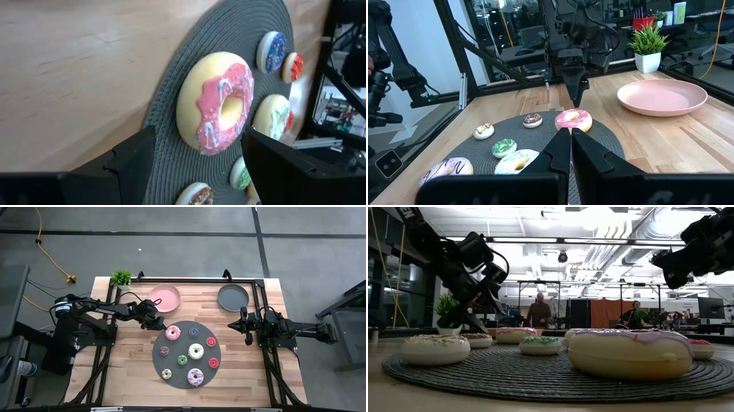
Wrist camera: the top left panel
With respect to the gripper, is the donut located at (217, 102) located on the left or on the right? Right.
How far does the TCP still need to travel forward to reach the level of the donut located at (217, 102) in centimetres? Roughly 2.7 cm.
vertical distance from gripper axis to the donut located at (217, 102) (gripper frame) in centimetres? 1.2 cm up.
